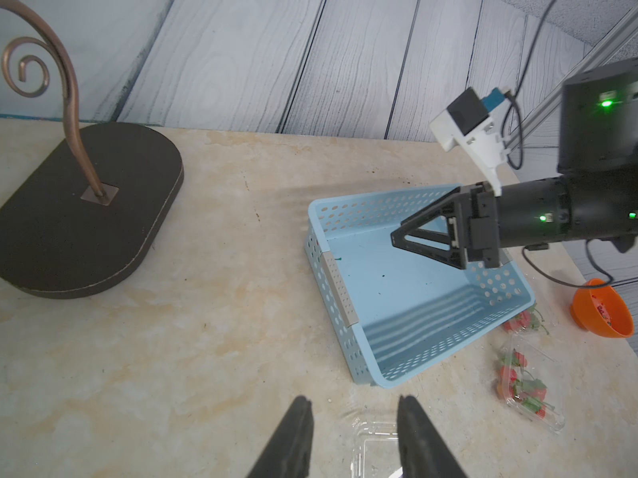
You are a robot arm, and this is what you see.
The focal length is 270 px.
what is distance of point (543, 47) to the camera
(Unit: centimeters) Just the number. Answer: 51.8
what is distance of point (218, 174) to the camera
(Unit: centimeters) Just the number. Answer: 39.1
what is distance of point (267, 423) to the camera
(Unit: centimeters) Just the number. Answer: 27.0
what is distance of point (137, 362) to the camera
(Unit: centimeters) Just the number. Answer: 26.5
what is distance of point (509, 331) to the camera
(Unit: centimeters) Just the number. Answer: 39.8
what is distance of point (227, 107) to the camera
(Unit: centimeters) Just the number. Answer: 42.2
